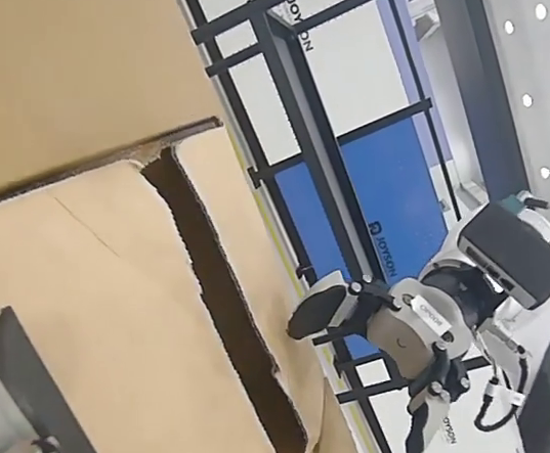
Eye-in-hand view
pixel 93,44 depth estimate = 0.225 m
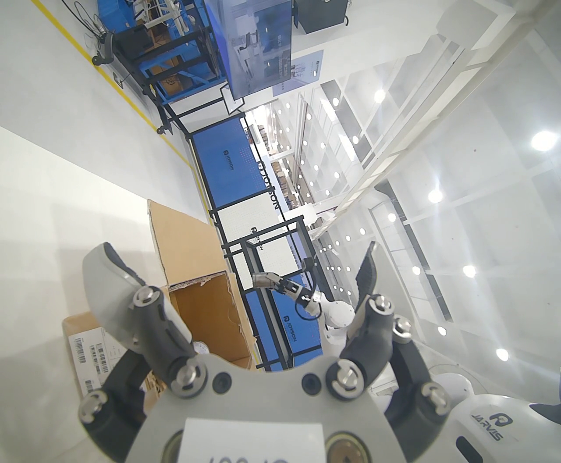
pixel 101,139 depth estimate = 1.481 m
